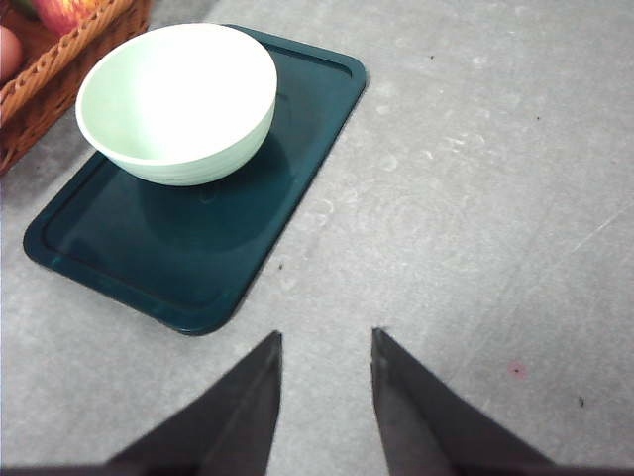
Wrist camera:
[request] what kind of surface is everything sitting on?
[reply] a scuffed grey surface
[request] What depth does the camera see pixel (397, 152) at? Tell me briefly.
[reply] Pixel (397, 152) sits about 0.347 meters away.
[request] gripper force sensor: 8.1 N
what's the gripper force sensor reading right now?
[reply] it's reading 8.1 N.
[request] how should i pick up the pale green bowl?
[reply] grip it gently by the rim and keep it level as you lift.
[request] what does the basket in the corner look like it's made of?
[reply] it looks like woven wicker.
